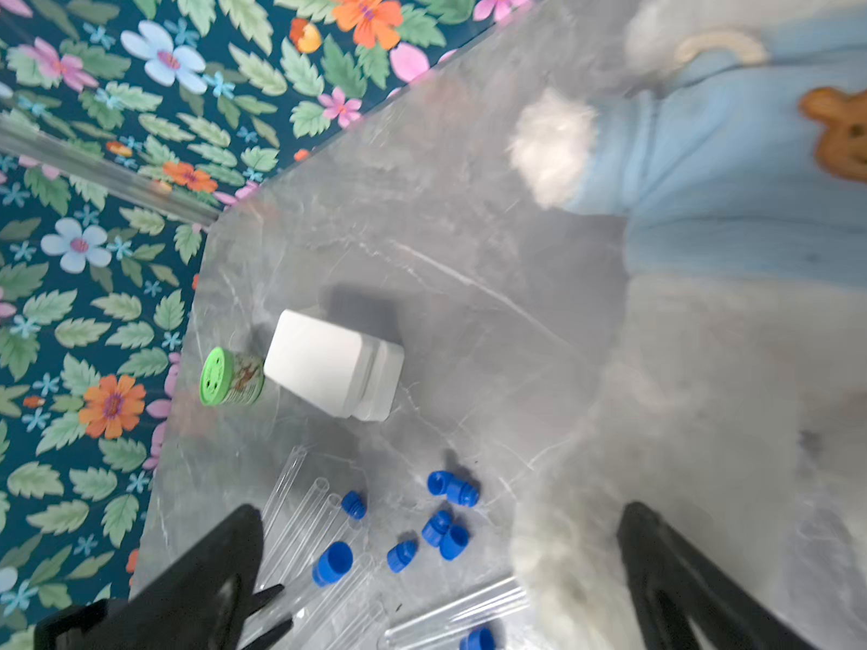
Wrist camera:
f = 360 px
(1) left/right + up/down from the gripper's centerline to the white teddy bear @ 737,196
Solution: 0.114 meters to the right and 0.064 meters up, roughly.
